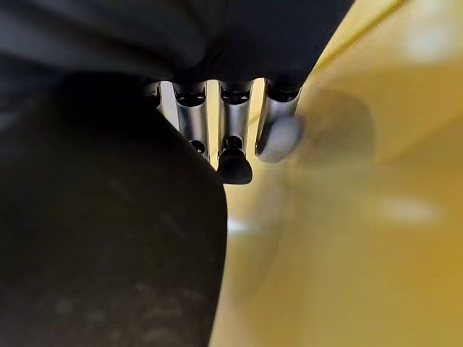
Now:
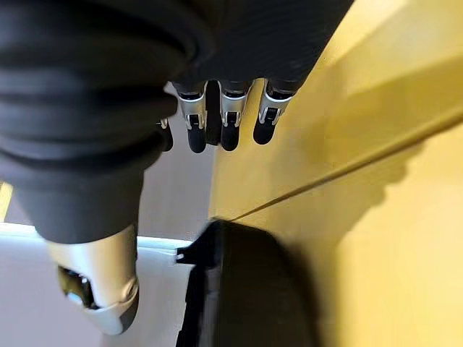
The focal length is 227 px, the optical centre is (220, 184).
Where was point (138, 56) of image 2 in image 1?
on the gripper
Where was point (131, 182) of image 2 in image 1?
on the gripper
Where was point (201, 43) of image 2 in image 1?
on the gripper
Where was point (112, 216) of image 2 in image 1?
on the gripper
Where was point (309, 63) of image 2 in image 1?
on the gripper
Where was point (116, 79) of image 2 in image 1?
on the gripper
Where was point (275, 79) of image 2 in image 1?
on the gripper
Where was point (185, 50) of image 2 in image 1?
on the gripper
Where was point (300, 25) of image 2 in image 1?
on the gripper
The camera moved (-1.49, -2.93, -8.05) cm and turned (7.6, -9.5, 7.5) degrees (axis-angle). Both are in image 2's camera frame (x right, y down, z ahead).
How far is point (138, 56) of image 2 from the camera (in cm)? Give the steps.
Match in image 1: it moves with the camera, so can't triangulate
Estimated depth ≈ 5.5 cm
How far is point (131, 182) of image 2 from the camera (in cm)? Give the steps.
Match in image 1: it moves with the camera, so can't triangulate
Estimated depth ≈ 6.8 cm
